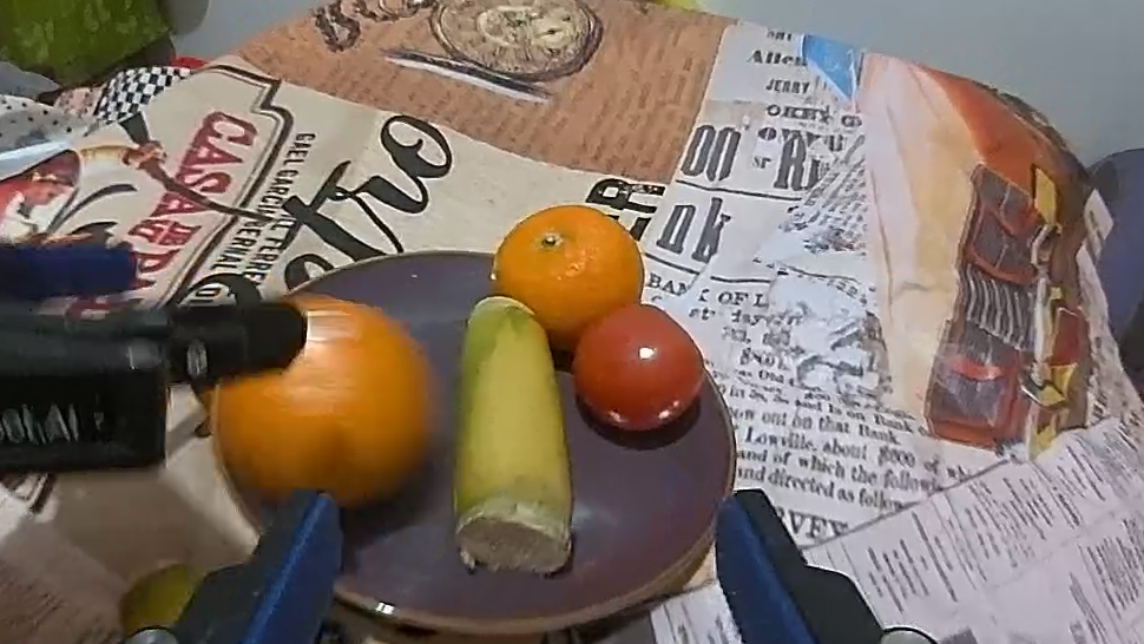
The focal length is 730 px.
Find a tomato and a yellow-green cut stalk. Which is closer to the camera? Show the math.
Tomato: pixel (638, 367), depth ≈ 26.5 cm
Yellow-green cut stalk: pixel (514, 458), depth ≈ 21.2 cm
Compare the depths: 21.2 < 26.5
Closer to the camera: yellow-green cut stalk
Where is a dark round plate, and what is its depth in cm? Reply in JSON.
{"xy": [651, 494], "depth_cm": 24.8}
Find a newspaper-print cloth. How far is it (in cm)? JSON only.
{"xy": [868, 240], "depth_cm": 35.2}
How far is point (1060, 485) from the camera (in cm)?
24.2
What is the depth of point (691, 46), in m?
0.509
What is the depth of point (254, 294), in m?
0.325
